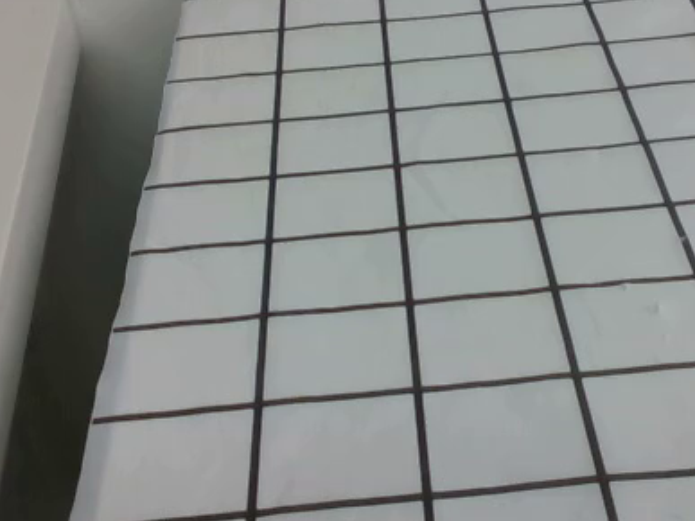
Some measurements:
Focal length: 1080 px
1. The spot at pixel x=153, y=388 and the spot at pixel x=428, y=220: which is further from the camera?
The spot at pixel x=428, y=220
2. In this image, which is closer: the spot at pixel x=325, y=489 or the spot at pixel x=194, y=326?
The spot at pixel x=325, y=489
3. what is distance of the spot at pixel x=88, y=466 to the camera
12.7 inches
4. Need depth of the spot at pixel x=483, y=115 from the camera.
17.7 inches
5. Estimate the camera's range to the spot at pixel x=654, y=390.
12.8 inches
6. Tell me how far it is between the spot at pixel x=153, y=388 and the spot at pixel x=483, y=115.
7.4 inches
